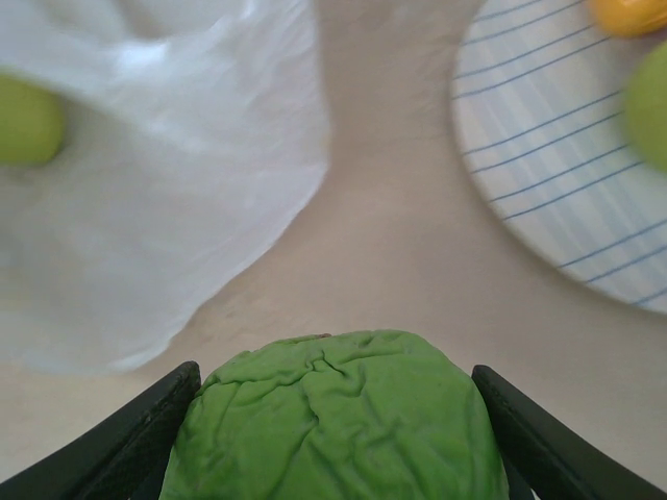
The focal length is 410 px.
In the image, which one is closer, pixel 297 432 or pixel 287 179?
pixel 297 432

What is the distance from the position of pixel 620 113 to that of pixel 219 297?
260mm

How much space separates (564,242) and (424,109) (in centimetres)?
11.4

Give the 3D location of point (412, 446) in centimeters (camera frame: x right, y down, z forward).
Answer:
(1.4, 3.4, 7.0)

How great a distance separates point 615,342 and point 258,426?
21.4 centimetres

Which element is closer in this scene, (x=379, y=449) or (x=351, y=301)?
(x=379, y=449)

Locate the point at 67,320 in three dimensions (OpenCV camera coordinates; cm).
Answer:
(-15.4, 4.3, 23.8)

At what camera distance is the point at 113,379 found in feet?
0.74

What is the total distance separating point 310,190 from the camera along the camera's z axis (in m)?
0.25

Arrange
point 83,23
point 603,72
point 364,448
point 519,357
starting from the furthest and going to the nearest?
point 83,23 > point 603,72 > point 519,357 > point 364,448

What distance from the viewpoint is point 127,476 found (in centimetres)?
6.6

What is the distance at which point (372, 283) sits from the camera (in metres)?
0.23

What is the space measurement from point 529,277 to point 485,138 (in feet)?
0.28

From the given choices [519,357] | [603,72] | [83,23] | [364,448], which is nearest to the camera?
[364,448]

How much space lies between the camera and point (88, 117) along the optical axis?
276mm

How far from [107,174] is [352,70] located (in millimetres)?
173

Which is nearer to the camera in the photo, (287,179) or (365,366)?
(365,366)

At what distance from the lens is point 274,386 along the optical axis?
82 mm

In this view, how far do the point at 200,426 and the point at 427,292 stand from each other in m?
0.17

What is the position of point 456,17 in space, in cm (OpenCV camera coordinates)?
(8.5, -15.5, 27.5)

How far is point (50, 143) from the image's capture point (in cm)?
25.5

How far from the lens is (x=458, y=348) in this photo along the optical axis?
8.61 inches

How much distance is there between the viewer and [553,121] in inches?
9.58
